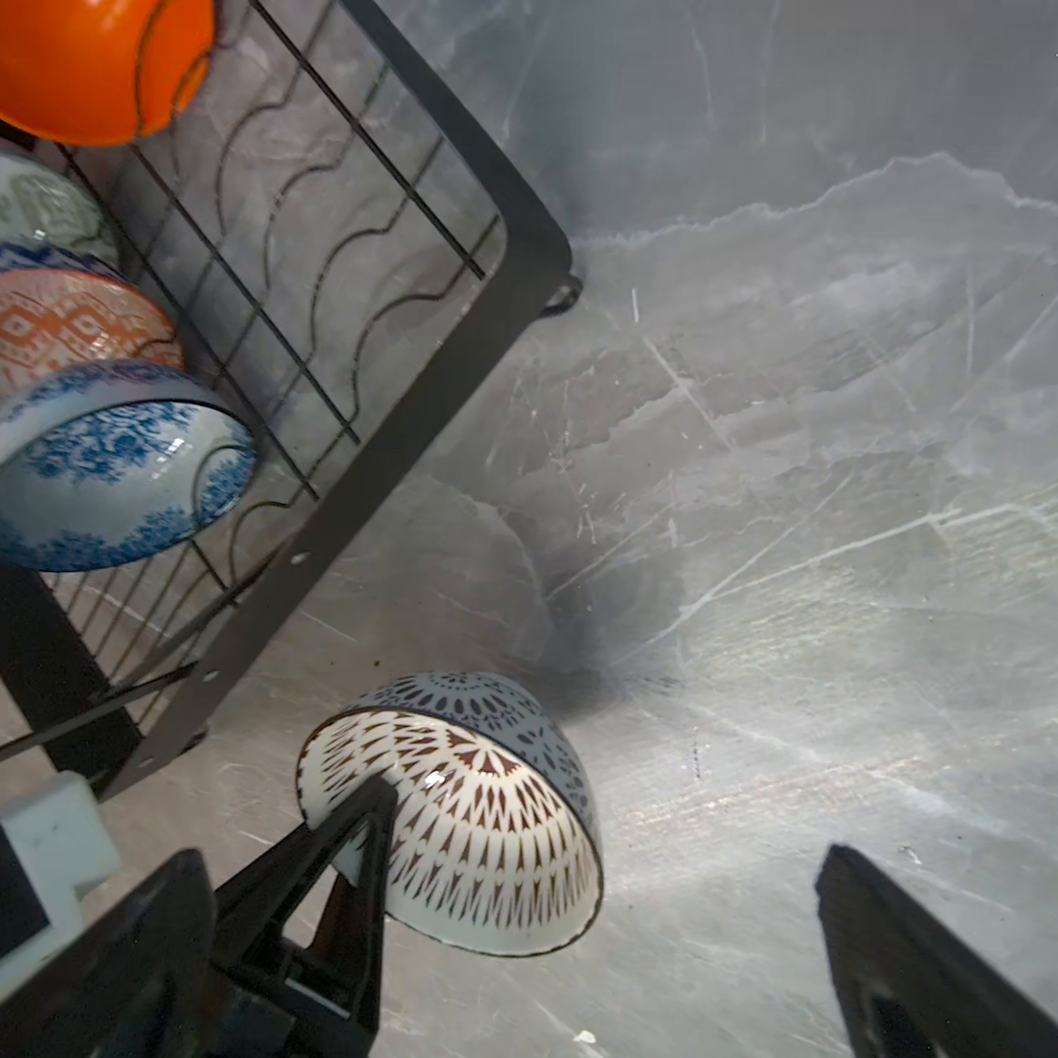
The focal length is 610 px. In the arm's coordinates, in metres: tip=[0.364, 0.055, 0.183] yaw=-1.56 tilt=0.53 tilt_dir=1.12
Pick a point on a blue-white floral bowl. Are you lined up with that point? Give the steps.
Blue-white floral bowl: at (118, 458)
Where the gripper would land: (707, 569)
Gap right in the image ≈ -0.294 m
Gap up in the image ≈ 0.029 m
Image right, in the arm's axes = (cos(yaw), sin(yaw)) = (cos(-1.56), sin(-1.56)) = (0.011, -1.000)
Image up, in the arm's axes = (-sin(yaw), cos(yaw)) = (1.000, 0.011)
Move = gap right × image right + gap up × image up = -0.294 × (0.011, -1.000) + 0.029 × (1.000, 0.011) = (0.026, 0.294) m
Target = tip + move = (0.364, 0.055) + (0.026, 0.294) = (0.390, 0.349) m
Length of the move = √(0.026² + 0.294²) = 0.295 m
Lined up (within 0.02 m)? 0.295 ≥ 0.02, so no
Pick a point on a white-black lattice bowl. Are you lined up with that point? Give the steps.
White-black lattice bowl: at (494, 860)
Where the gripper would land: (707, 569)
Gap right in the image ≈ -0.068 m
Gap up in the image ≈ -0.114 m
Image right, in the arm's axes = (cos(yaw), sin(yaw)) = (cos(-1.56), sin(-1.56)) = (0.011, -1.000)
Image up, in the arm's axes = (-sin(yaw), cos(yaw)) = (1.000, 0.011)
Move = gap right × image right + gap up × image up = -0.068 × (0.011, -1.000) + (-0.114) × (1.000, 0.011) = (-0.115, 0.067) m
Target = tip + move = (0.364, 0.055) + (-0.115, 0.067) = (0.249, 0.122) m
Length of the move = √((-0.115)² + 0.067²) = 0.133 m
Lined up (within 0.02 m)? 0.133 ≥ 0.02, so no
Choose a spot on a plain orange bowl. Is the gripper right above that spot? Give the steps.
Plain orange bowl: at (45, 58)
Where the gripper would land: (707, 569)
Gap right in the image ≈ -0.282 m
Gap up in the image ≈ 0.194 m
Image right, in the arm's axes = (cos(yaw), sin(yaw)) = (cos(-1.56), sin(-1.56)) = (0.011, -1.000)
Image up, in the arm's axes = (-sin(yaw), cos(yaw)) = (1.000, 0.011)
Move = gap right × image right + gap up × image up = -0.282 × (0.011, -1.000) + 0.194 × (1.000, 0.011) = (0.191, 0.284) m
Target = tip + move = (0.364, 0.055) + (0.191, 0.284) = (0.555, 0.339) m
Length of the move = √(0.191² + 0.284²) = 0.342 m
Lined up (within 0.02 m)? 0.342 ≥ 0.02, so no
